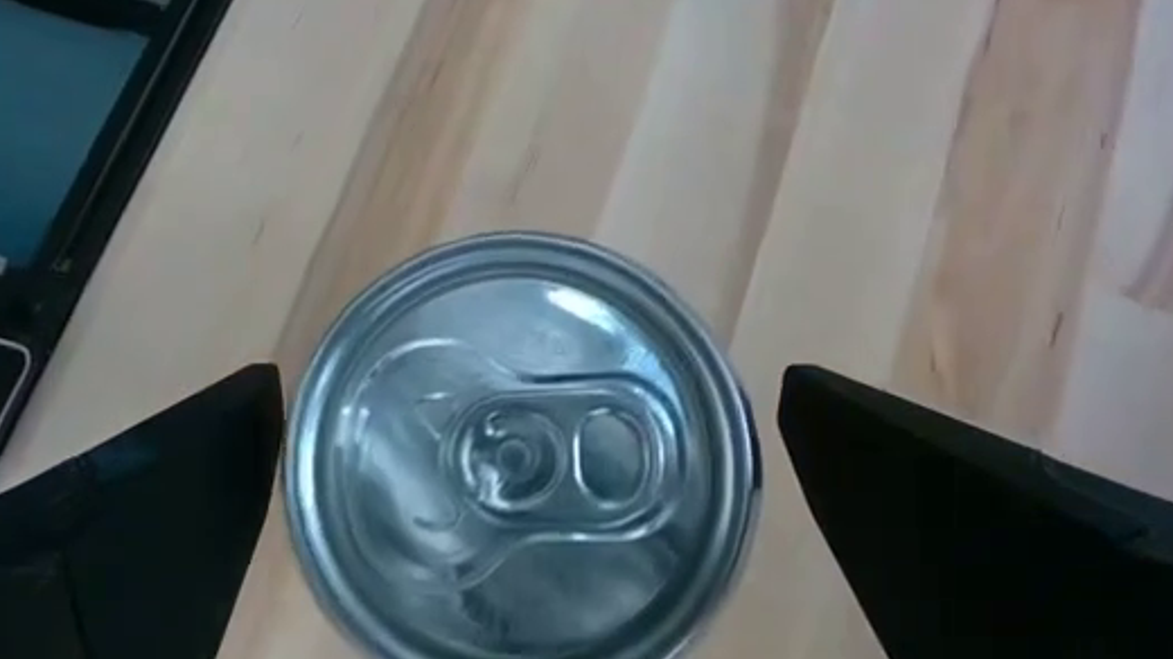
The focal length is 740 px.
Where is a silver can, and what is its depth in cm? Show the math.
Position in the image: (522, 454)
Edge pixels: (287, 460), (759, 460)
Size in pixels = 759 − 287 = 472 px
Actual size ≈ 5.8 cm
Distance from the camera = focal length × actual size ÷ size in pixels = 740 × 5.8 ÷ 472 = 9.1 cm
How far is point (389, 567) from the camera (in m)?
0.087
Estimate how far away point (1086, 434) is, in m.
0.193
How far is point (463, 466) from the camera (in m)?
0.087
